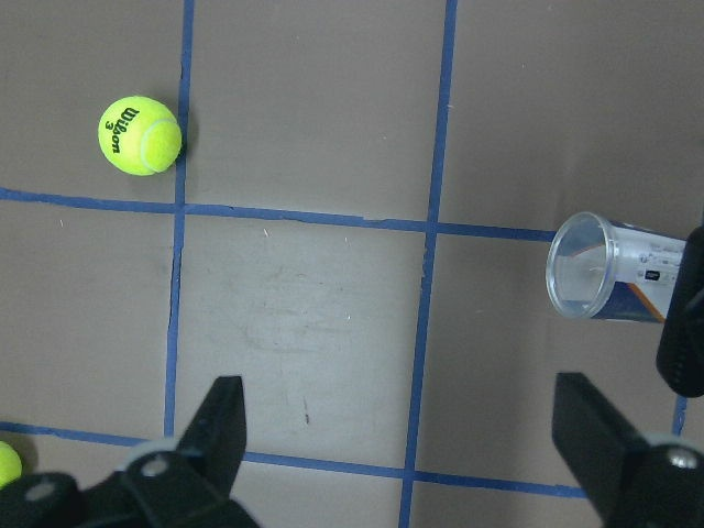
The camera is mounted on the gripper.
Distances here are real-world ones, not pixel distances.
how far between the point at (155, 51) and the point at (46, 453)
41 centimeters
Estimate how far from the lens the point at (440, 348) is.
I'd say 48 centimeters.
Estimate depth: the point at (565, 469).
I'd estimate 48 centimeters.
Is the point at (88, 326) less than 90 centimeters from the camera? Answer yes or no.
yes
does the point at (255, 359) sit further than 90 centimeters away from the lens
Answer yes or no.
no
